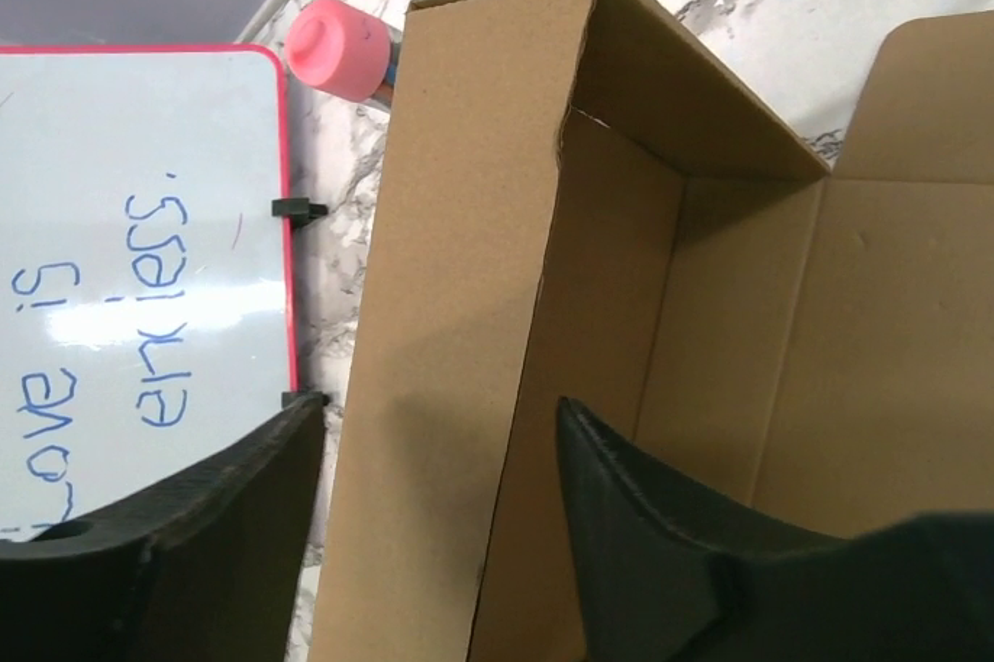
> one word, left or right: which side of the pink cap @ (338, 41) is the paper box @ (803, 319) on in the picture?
Right.
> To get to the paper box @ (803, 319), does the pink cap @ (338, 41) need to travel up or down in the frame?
Down.
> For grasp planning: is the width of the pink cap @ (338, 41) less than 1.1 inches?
No.
